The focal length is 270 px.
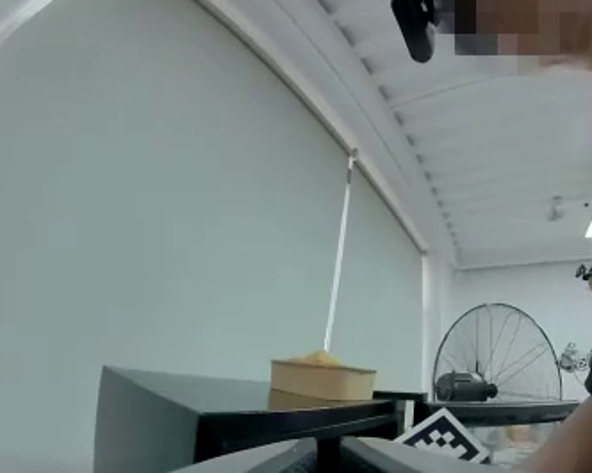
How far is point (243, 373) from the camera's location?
921mm

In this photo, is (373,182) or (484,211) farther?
(484,211)

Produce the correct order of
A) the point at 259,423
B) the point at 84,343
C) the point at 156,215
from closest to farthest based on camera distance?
the point at 259,423, the point at 84,343, the point at 156,215

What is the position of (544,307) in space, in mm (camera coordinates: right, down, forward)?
(3068, 706, 2422)

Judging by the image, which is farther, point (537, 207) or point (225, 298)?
point (537, 207)

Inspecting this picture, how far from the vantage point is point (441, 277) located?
272.8cm

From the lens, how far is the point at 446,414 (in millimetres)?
182

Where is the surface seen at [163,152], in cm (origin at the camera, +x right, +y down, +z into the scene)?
(-43.6, -29.0, 87.7)

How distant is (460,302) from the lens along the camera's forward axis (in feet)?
10.42

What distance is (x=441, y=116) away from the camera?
5.939 ft

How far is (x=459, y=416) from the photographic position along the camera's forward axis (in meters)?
0.30

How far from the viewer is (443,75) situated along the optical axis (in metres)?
1.55

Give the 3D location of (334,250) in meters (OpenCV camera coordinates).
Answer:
(0.216, 0.077, 1.518)

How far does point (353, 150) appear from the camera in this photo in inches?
72.82

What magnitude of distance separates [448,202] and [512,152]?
0.83 meters

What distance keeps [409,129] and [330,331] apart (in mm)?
1641

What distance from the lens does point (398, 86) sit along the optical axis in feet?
5.62

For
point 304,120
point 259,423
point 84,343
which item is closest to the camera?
point 259,423

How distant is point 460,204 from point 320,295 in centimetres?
209.2

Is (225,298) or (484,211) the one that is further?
(484,211)

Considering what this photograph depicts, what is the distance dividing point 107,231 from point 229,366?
0.59 metres

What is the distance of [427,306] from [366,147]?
70.62 inches

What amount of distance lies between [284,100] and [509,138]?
1713mm
